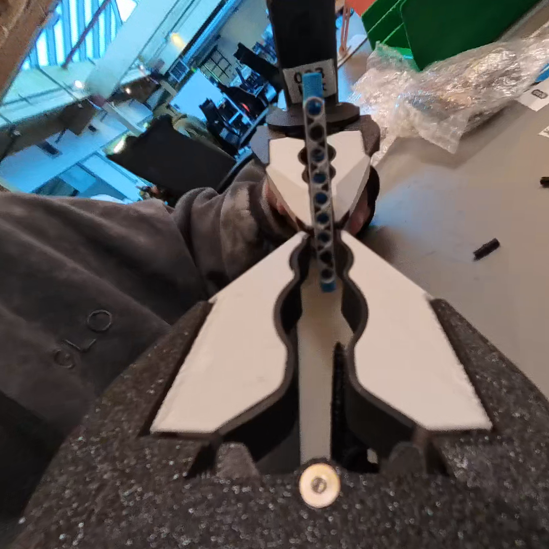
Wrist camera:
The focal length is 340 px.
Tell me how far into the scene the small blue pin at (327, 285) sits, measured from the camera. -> Roughly 14.8 cm
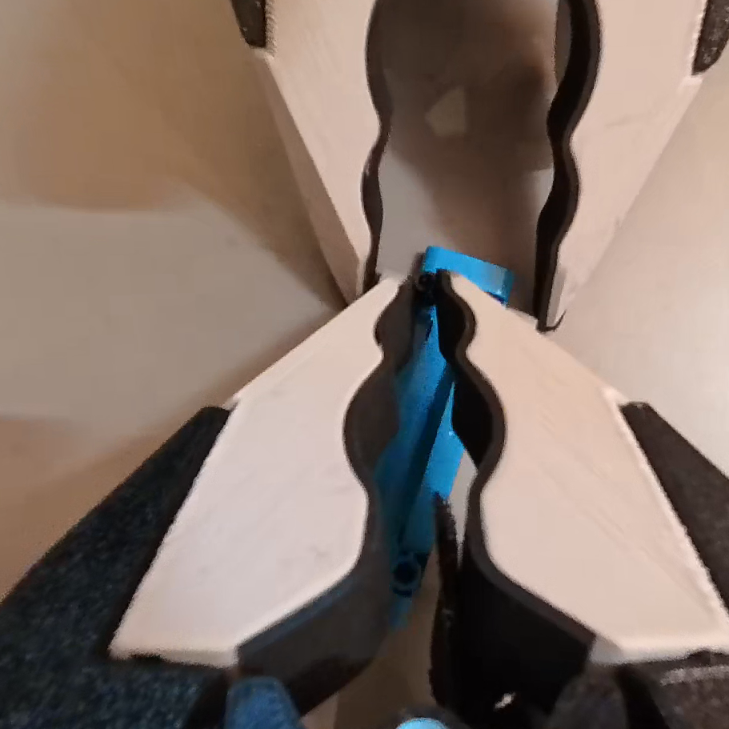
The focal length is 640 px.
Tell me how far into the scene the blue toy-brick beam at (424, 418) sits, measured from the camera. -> Roughly 15.5 cm
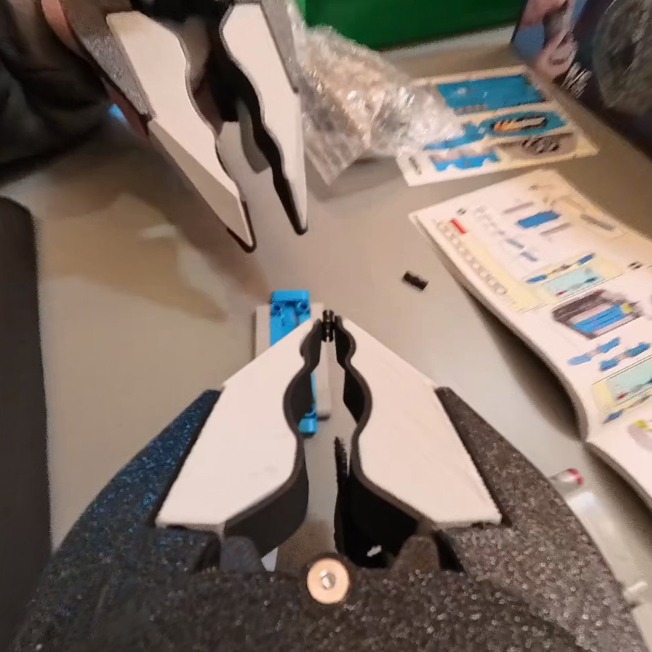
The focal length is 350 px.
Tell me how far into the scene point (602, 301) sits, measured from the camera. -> Roughly 20.7 cm
